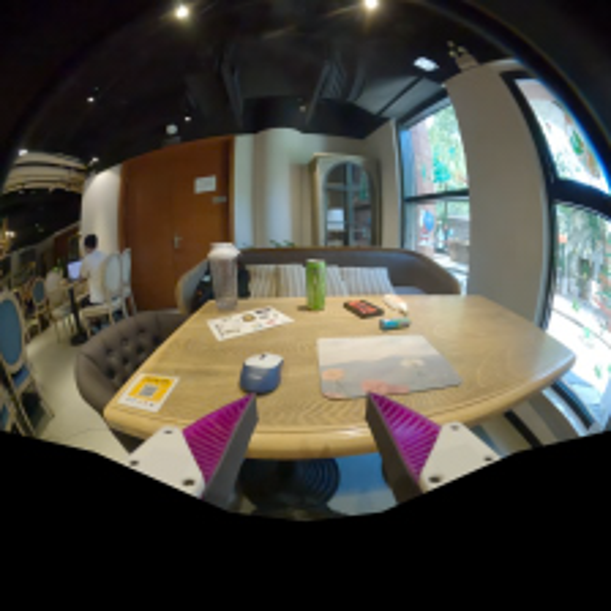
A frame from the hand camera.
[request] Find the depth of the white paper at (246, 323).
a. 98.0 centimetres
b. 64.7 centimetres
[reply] b
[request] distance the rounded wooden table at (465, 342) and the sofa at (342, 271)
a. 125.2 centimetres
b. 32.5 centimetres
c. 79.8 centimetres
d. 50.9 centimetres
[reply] a
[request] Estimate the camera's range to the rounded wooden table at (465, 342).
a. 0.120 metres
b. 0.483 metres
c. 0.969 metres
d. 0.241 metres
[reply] b
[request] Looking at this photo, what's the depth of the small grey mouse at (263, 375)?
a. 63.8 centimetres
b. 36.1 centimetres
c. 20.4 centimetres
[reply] b
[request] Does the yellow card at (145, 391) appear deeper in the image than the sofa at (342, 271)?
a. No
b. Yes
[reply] a
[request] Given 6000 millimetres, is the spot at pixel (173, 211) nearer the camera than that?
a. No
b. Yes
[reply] b
